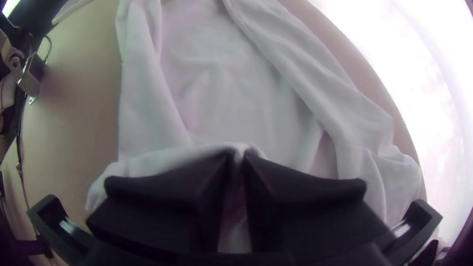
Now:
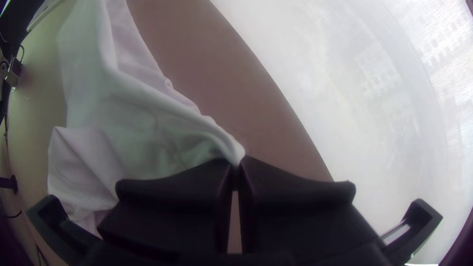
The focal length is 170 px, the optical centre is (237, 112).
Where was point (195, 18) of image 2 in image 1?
[343, 51]
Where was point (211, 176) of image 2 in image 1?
on the gripper
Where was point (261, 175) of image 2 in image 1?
on the gripper
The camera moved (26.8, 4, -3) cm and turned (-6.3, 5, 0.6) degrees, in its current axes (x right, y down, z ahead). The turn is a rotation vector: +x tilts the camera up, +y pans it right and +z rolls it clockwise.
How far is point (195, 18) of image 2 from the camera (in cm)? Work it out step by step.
In image 1: (343, 51)
Lens distortion: too large to triangulate
Depth ≈ 30.0 cm
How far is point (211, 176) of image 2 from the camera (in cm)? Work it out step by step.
In image 1: it moves with the camera, so can't triangulate
Depth ≈ 6.2 cm
